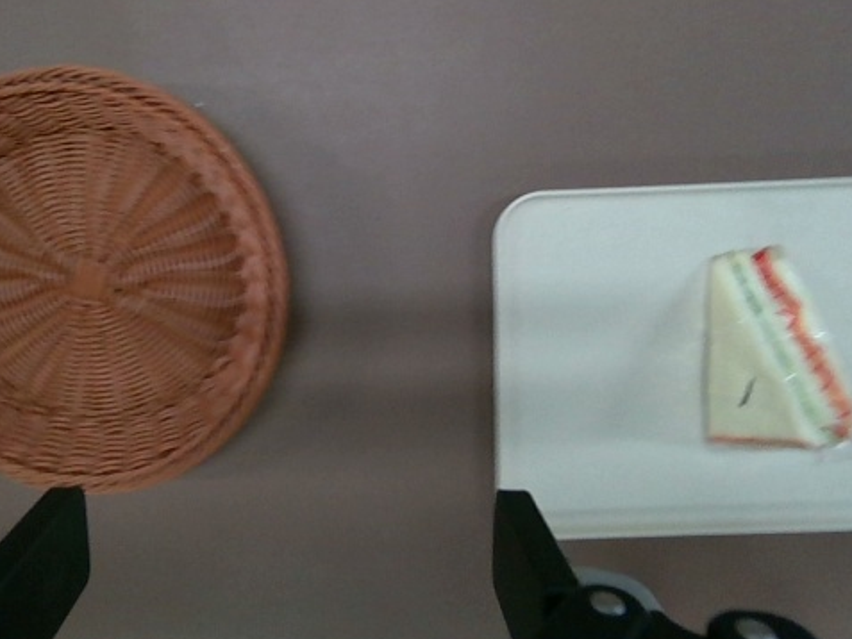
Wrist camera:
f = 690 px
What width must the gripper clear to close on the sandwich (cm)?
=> 8.9 cm
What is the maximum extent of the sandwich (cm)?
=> 14.3 cm
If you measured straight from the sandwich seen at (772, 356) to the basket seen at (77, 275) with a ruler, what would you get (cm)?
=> 51.4 cm
